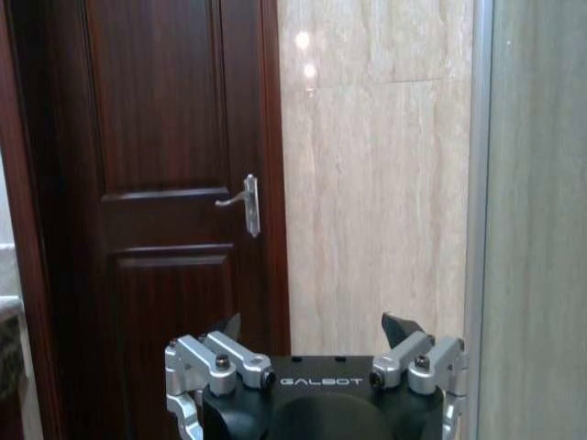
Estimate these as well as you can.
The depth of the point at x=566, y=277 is 29 in.
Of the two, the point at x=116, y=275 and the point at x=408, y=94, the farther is the point at x=116, y=275.
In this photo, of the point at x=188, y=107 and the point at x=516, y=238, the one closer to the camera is the point at x=516, y=238.
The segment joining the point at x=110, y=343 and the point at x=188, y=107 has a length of 27 in.
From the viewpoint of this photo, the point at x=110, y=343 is 42 in away.
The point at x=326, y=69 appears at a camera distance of 32 in.
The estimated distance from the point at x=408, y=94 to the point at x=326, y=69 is 9 in.
